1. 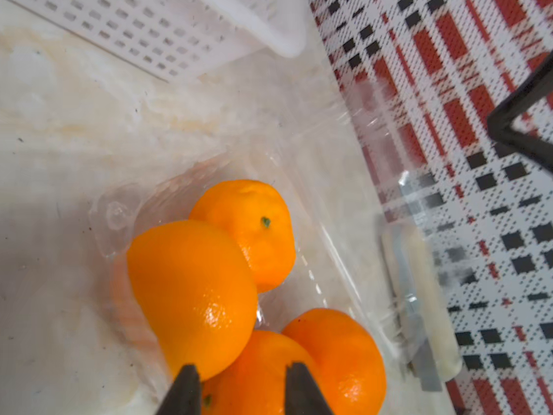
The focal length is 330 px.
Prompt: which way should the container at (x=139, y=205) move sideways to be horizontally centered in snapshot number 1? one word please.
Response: Right.

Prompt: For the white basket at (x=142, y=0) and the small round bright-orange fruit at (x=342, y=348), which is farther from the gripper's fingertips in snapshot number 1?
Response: The white basket.

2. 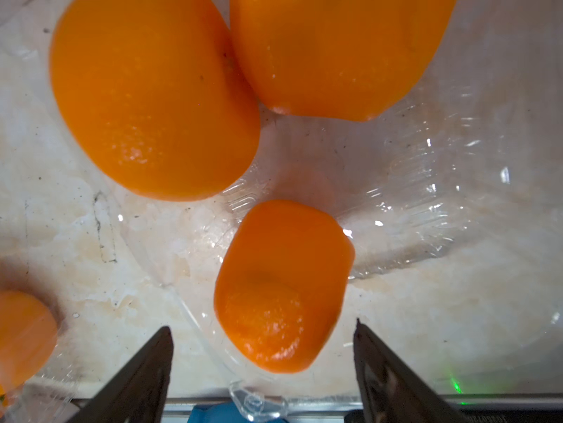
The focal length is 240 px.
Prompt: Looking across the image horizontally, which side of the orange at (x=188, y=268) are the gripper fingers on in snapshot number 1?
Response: Right.

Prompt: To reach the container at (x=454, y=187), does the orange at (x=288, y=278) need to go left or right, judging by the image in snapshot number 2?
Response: Right.

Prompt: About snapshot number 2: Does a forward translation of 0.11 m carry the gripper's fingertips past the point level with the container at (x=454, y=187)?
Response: Yes.

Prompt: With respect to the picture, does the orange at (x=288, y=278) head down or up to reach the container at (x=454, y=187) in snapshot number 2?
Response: Up.

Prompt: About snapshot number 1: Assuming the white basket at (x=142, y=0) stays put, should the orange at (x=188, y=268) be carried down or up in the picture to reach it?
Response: Up.

